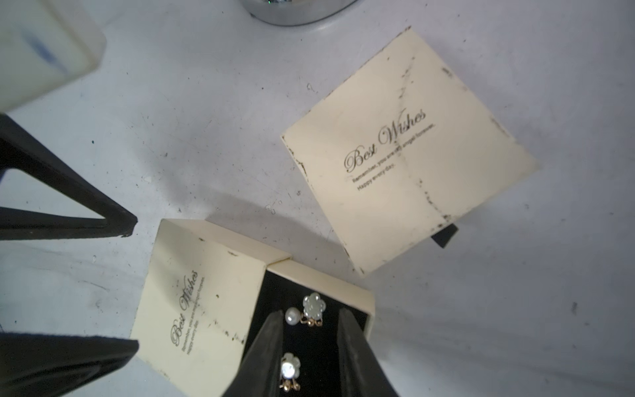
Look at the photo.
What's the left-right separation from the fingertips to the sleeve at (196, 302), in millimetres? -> I'd say 63 millimetres to the left.
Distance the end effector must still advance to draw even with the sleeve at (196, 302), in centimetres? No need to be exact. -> 2 centimetres from the fingertips.
